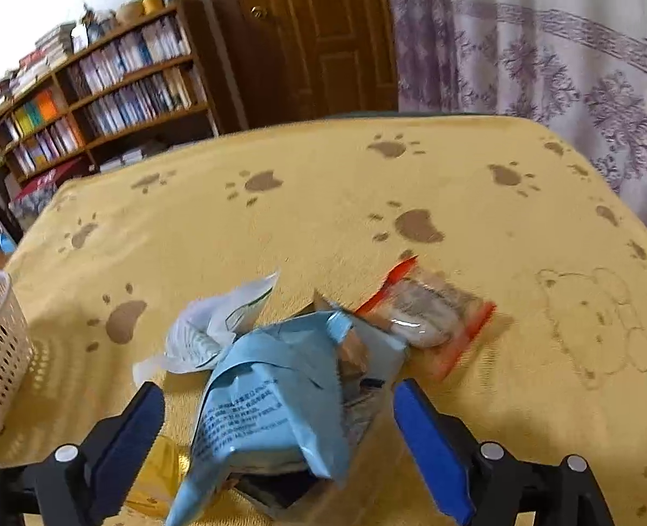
depth at the yellow towelling cloth near <335, 196>	30.9 centimetres
the spot at pixel <321, 83> / the spot at pixel <82, 392> distance	164.2 centimetres
deeper of the spot at pixel <508, 302> and the spot at pixel <23, 182>	The spot at pixel <23, 182>
